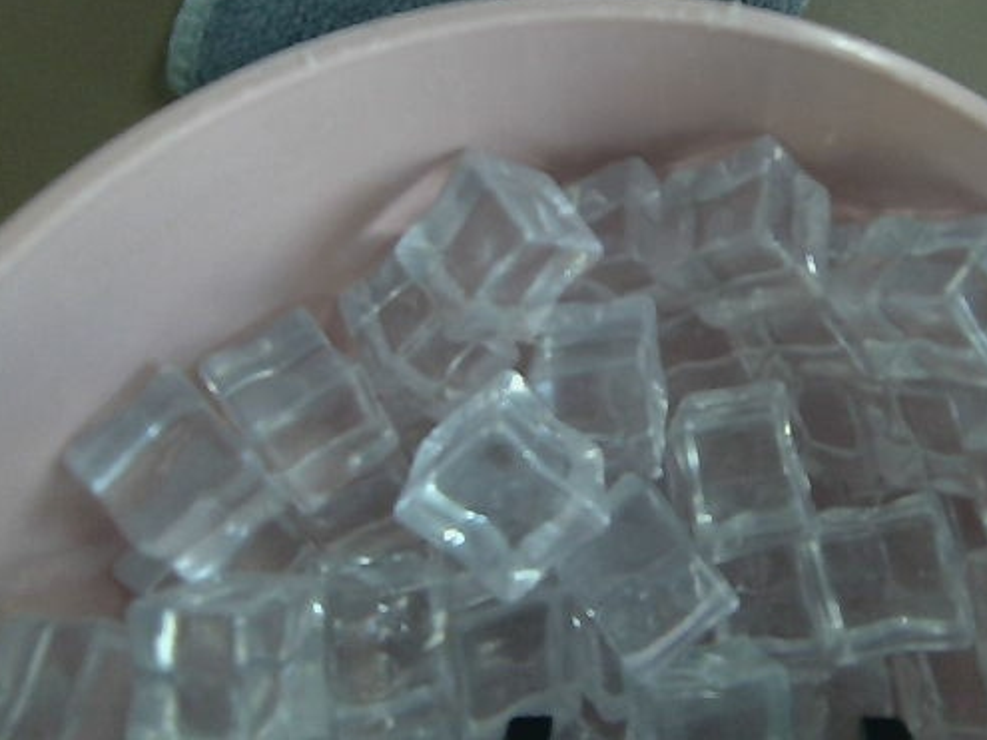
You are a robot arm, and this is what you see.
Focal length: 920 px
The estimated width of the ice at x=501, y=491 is 1.2 in.
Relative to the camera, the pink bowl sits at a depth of 4.9 in.
